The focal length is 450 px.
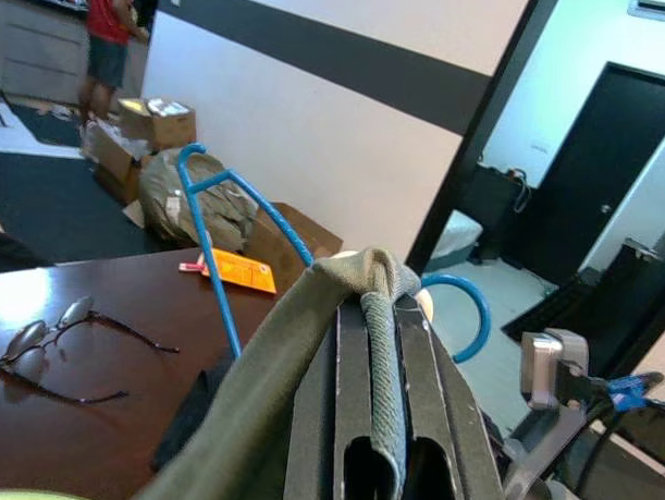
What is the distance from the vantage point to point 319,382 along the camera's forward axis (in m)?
0.07

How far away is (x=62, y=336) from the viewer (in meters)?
0.53

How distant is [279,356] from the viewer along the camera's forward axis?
9.8cm

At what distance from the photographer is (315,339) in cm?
9.6

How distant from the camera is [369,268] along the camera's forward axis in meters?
0.10

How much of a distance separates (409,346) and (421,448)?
0.059 feet

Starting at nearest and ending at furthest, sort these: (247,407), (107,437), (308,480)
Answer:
(308,480) < (247,407) < (107,437)

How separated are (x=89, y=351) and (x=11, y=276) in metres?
0.17

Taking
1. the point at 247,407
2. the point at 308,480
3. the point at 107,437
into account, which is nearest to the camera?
the point at 308,480

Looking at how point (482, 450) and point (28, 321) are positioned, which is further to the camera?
point (28, 321)

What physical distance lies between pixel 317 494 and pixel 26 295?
0.64 m

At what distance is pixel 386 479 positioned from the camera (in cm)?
6.2

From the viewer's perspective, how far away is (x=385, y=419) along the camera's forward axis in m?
0.07

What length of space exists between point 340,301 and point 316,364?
21mm

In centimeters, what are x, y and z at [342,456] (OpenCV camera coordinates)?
(0.1, 2.9, 6.2)

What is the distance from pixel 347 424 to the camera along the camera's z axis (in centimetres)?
6.5

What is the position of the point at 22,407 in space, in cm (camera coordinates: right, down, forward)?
(-30.6, 15.6, 43.8)

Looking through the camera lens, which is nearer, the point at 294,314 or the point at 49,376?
the point at 294,314

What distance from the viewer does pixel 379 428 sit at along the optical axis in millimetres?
65

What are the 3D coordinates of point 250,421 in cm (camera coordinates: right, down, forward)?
(-1.7, 3.5, 9.2)
